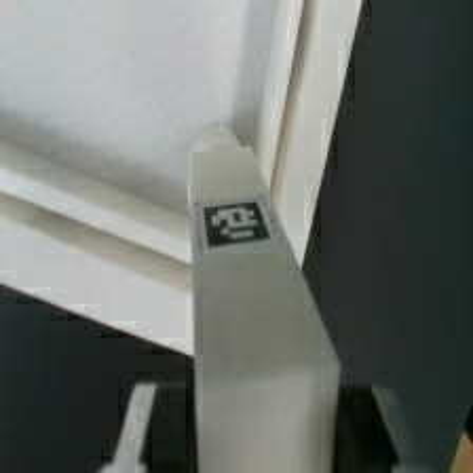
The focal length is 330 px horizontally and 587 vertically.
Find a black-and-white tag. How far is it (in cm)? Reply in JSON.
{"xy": [233, 224], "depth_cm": 11.2}
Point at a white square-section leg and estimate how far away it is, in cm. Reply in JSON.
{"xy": [258, 338], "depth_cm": 7.6}
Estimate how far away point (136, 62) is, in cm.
18.0
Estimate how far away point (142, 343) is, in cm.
21.2
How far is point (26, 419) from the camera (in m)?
0.211
